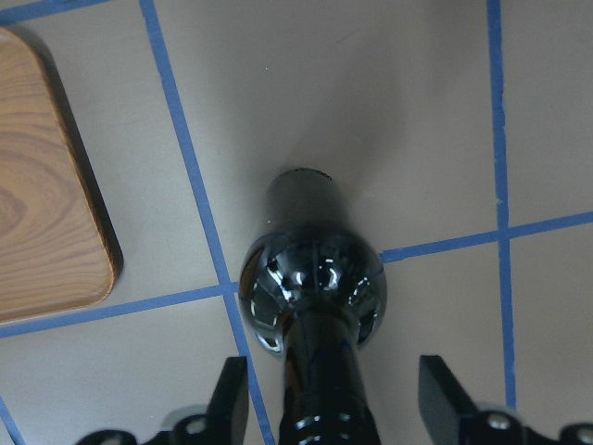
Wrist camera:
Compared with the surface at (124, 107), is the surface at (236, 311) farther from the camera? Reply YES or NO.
YES
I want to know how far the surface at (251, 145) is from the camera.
about 33.6 centimeters
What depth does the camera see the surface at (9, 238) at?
about 35.3 centimeters
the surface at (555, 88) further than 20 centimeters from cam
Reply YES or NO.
YES
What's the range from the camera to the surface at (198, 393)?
about 41.0 centimeters
